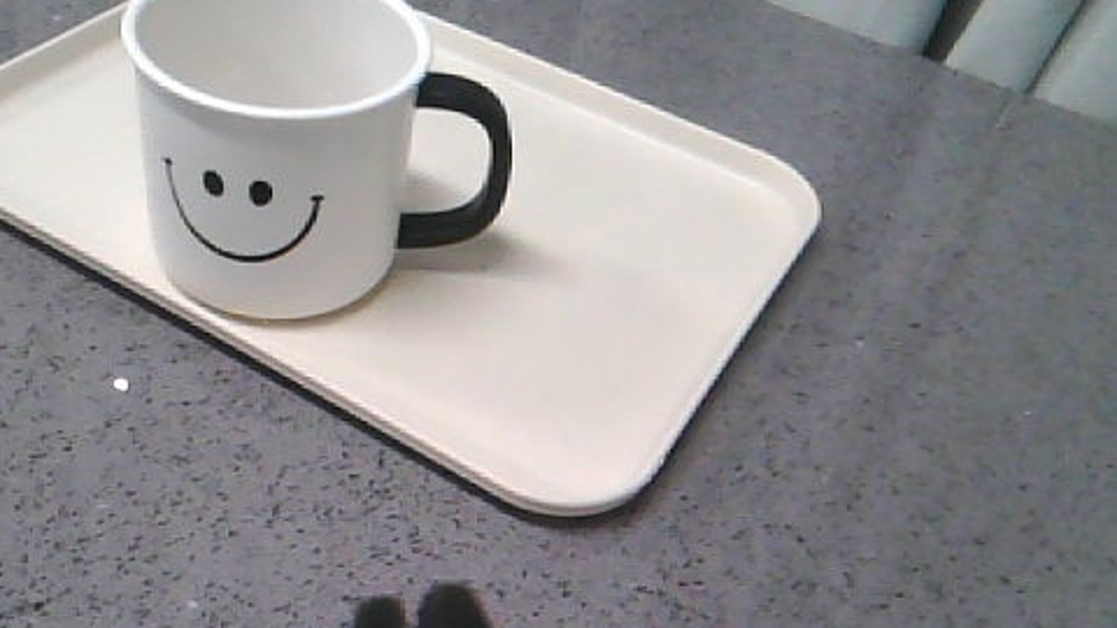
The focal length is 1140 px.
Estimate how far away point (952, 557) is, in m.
0.350
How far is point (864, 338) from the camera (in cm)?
41.8
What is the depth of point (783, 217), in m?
0.457
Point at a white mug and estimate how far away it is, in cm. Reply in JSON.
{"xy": [282, 68], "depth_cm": 40.4}
